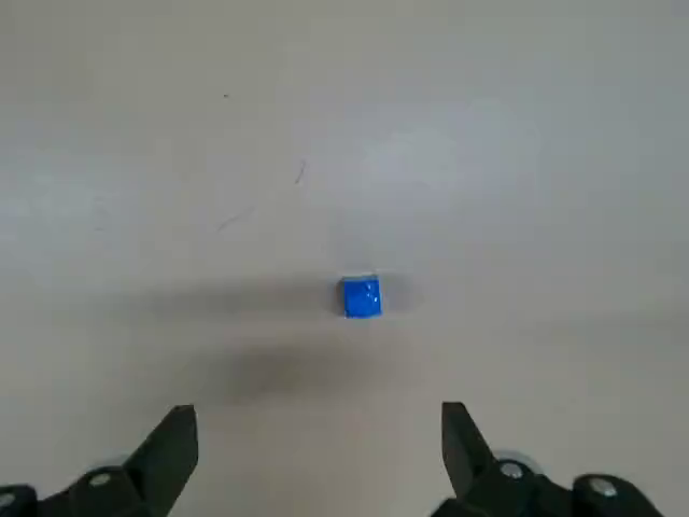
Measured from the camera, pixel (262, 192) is 0.373 m away.
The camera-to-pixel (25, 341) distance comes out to 0.387 m.
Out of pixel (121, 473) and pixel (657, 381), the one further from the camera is pixel (657, 381).
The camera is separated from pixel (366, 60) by 0.360 m.
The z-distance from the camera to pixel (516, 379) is 0.386 m.
